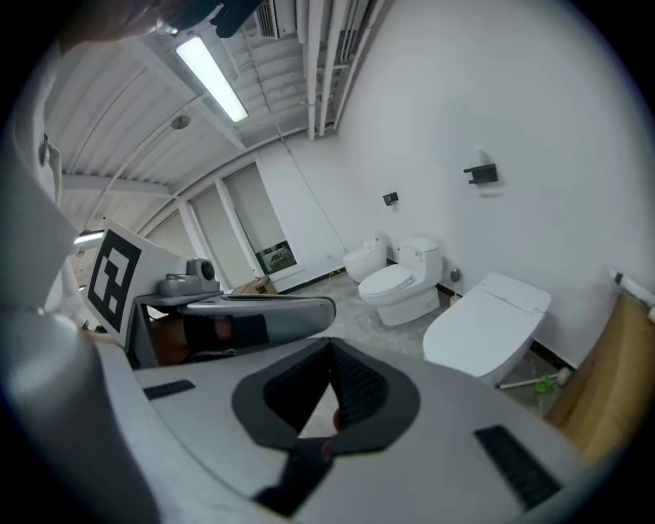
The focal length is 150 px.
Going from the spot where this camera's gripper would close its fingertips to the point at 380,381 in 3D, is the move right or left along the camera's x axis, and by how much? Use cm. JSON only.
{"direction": "right", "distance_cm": 3.0}

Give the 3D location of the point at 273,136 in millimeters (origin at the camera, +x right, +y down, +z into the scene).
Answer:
(-970, -2160, 2096)

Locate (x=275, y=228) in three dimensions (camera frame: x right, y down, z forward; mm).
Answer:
(-1047, -667, 2797)

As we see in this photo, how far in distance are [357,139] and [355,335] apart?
2.453 meters

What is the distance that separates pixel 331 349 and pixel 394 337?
136.1 cm

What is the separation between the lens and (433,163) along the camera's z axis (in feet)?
3.025

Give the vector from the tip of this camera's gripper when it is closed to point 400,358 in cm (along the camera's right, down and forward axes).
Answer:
(4.5, -0.1, -3.3)

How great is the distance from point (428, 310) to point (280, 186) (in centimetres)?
284.0

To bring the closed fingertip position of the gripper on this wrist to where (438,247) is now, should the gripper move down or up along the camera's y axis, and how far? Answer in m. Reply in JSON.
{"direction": "up", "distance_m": 0.184}

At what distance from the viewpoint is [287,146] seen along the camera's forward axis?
2.332m

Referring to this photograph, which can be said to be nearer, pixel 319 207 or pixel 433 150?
pixel 433 150

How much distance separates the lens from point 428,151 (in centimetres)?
90.9

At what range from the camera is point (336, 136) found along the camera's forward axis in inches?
92.34

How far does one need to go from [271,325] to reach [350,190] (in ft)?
9.503

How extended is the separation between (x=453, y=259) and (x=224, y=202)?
3500 mm

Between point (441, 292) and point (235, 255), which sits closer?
point (441, 292)

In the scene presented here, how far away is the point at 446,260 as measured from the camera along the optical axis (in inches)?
47.47

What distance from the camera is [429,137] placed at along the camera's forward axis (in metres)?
0.826

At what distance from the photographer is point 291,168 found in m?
2.442

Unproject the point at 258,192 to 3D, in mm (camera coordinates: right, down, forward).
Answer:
(-1362, -1334, 2596)

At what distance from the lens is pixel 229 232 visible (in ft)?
8.856

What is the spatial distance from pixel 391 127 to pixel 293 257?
2.528 metres

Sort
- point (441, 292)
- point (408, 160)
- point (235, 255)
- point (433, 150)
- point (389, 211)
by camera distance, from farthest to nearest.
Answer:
point (235, 255) → point (389, 211) → point (441, 292) → point (408, 160) → point (433, 150)

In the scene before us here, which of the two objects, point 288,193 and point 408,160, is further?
point 288,193

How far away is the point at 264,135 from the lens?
2067mm

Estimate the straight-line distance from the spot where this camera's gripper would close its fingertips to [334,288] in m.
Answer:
2.411

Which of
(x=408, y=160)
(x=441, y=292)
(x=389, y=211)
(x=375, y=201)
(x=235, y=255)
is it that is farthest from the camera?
(x=235, y=255)
